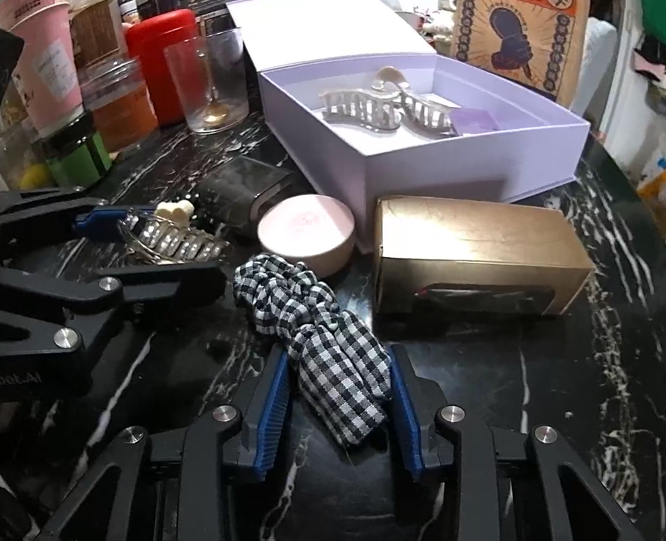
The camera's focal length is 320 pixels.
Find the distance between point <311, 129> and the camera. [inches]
7.2 inches.
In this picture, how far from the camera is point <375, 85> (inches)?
10.8 inches.
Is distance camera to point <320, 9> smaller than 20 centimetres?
No.
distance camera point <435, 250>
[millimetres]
118 millimetres.
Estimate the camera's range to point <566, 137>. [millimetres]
177 millimetres.
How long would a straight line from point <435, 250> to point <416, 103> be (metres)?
0.199 metres.
